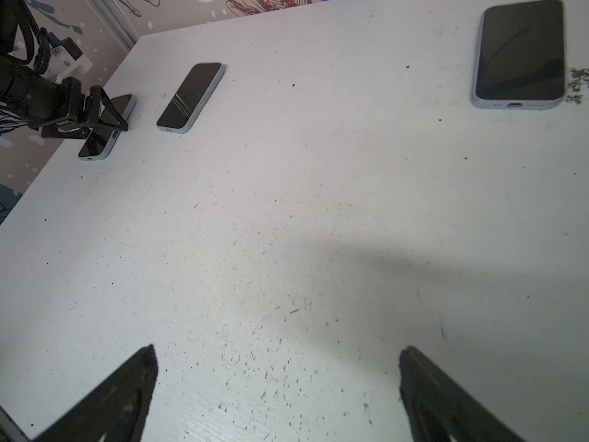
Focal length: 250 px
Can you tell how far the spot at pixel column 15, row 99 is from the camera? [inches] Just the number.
12.3

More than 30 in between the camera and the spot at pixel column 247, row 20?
Nope.

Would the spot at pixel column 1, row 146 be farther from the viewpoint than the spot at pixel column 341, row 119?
Yep.

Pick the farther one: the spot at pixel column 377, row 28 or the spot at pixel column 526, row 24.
spot at pixel column 377, row 28

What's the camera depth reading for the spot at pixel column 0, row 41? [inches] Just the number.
11.6

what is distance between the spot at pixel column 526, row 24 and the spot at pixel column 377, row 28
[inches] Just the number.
6.8

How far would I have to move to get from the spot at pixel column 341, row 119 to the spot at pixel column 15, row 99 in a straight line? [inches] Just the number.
17.5

